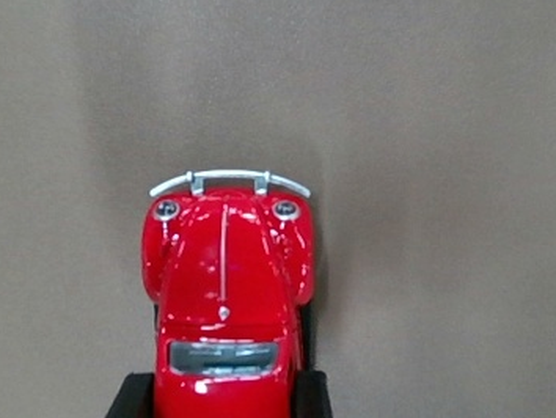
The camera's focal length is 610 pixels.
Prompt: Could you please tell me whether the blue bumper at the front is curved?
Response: The bumper is curved, but it is silver rather than blue.

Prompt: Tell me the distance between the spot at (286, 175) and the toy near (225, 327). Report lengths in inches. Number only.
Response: 1.8

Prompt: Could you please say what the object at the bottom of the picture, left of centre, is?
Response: A toy car

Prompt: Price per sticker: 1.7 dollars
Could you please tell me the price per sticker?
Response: The price per sticker is 1.7 dollars.

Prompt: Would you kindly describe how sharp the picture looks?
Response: Slightly soft and grainy

